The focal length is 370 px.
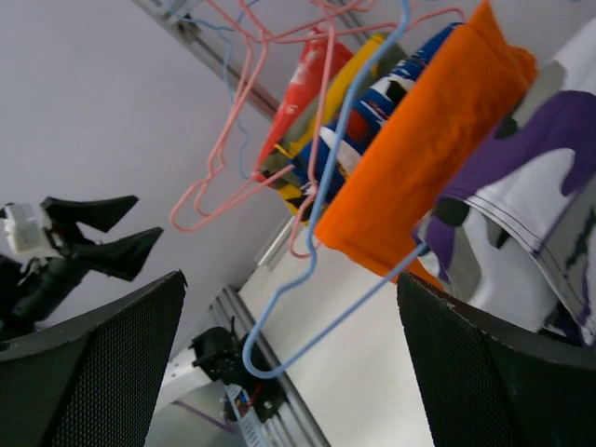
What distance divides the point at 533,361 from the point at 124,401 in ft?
0.313

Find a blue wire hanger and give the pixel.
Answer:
[313, 259]

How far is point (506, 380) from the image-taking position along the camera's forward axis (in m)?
0.072

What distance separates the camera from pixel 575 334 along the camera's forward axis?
283 millimetres

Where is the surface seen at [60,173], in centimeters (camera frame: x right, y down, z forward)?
(-48.0, -10.7, 72.9)

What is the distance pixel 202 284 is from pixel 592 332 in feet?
2.731

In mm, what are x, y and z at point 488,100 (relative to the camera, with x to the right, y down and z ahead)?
(188, -125, 357)

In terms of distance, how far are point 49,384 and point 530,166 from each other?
0.280m

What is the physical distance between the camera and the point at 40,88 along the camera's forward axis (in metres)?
0.667

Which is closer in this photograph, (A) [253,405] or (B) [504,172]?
(B) [504,172]

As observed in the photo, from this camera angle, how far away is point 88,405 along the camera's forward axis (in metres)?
0.079

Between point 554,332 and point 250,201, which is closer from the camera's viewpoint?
point 554,332

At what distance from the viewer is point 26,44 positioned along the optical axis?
638mm

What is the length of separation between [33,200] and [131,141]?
0.225 m

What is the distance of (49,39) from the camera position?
648mm

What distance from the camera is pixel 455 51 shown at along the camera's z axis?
34.1 centimetres

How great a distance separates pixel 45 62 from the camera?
25.87 inches

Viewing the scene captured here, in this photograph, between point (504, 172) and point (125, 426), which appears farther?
point (504, 172)
